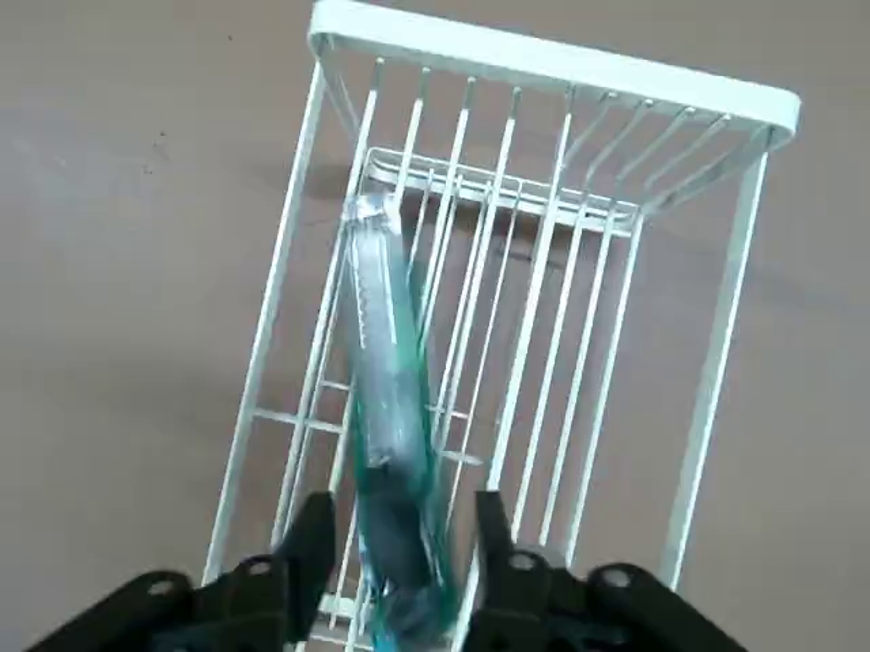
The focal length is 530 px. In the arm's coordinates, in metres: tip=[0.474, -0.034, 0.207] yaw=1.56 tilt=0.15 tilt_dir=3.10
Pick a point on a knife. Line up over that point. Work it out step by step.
Knife: pixel (388, 409)
Going straight down, the gripper lands at: (411, 492)
Gap right in the image ≈ -0.007 m
Gap up in the image ≈ 0.027 m
Image right, in the arm's axes = (cos(yaw), sin(yaw)) = (cos(1.56), sin(1.56)) = (0.011, 1.000)
Image up, in the arm's axes = (-sin(yaw), cos(yaw)) = (-1.000, 0.011)
Move = gap right * image right + gap up * image up = -0.007 * (0.011, 1.000) + 0.027 * (-1.000, 0.011) = (-0.027, -0.007) m
Target = tip + move = (0.474, -0.034) + (-0.027, -0.007) = (0.447, -0.041) m
Distance to move = sqrt((-0.027)^2 + (-0.007)^2) = 0.028 m
Lined up before moving (within 0.02 m)? 0.028 >= 0.02, so no
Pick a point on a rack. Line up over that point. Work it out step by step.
Rack: pixel (544, 61)
Going straight down, the gripper lands at: (411, 492)
Gap right in the image ≈ 0.047 m
Gap up in the image ≈ 0.147 m
Image right, in the arm's axes = (cos(yaw), sin(yaw)) = (cos(1.56), sin(1.56)) = (0.011, 1.000)
Image up, in the arm's axes = (-sin(yaw), cos(yaw)) = (-1.000, 0.011)
Move = gap right * image right + gap up * image up = 0.047 * (0.011, 1.000) + 0.147 * (-1.000, 0.011) = (-0.146, 0.049) m
Target = tip + move = (0.474, -0.034) + (-0.146, 0.049) = (0.328, 0.015) m
Distance to move = sqrt((-0.146)^2 + 0.049^2) = 0.154 m
Lined up before moving (within 0.02 m)? 0.154 >= 0.02, so no
